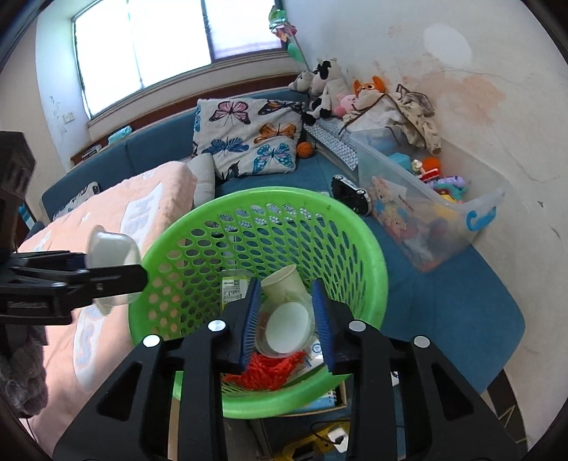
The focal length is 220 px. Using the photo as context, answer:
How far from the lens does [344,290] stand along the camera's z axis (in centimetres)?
27.3

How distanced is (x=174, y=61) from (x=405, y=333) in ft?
7.579

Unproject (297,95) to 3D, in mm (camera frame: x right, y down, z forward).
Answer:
(65, -769, 1098)

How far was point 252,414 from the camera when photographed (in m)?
0.108

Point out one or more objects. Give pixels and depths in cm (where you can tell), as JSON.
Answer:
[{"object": "paper cup", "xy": [284, 279], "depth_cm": 31.2}, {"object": "clear toy bin", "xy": [426, 212]}, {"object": "butterfly pillow", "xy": [248, 134], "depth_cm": 102.5}, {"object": "black toy car", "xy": [351, 198], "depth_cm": 69.3}]

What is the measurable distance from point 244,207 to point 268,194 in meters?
0.040

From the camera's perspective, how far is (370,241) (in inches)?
8.03

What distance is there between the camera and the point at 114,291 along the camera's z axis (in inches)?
3.91

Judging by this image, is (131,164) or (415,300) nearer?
(415,300)

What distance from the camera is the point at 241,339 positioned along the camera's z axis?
0.073 metres

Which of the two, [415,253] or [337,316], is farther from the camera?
[415,253]

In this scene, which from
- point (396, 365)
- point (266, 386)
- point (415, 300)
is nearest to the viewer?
point (396, 365)

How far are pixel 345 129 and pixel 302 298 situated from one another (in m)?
0.763

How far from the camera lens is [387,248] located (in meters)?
0.571

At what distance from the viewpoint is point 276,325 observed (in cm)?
28.7

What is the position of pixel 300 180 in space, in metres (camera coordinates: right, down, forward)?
(0.060, -0.207, 0.931)

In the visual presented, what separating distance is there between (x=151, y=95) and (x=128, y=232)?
180.9cm

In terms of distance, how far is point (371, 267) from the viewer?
188mm
